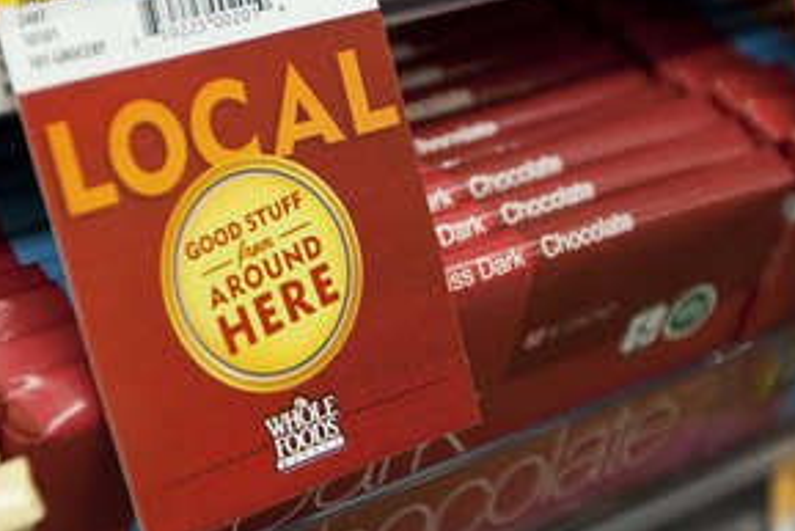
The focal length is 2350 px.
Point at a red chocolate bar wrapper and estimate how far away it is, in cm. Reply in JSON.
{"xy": [614, 287], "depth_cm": 38.1}
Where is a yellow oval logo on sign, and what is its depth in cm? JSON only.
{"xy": [259, 273], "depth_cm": 33.2}
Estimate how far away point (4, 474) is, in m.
0.32
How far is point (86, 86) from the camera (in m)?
0.32
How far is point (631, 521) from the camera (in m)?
0.43
